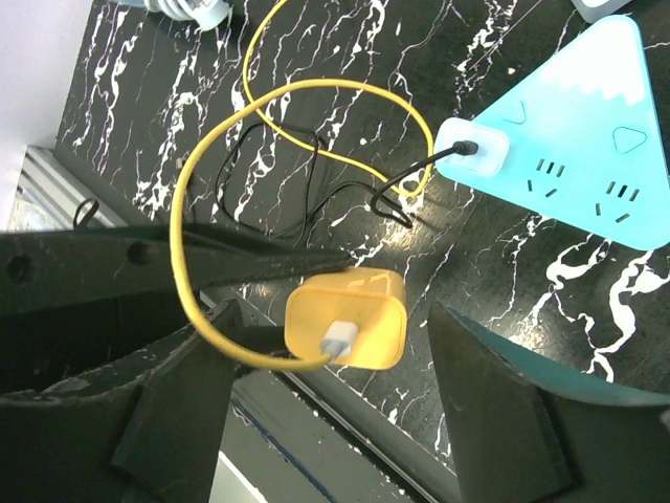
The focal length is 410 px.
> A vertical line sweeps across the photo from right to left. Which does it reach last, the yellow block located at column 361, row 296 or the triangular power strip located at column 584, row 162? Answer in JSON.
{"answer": "the yellow block"}
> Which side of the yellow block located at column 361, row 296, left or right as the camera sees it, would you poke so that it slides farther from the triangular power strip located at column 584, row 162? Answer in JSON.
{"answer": "right"}
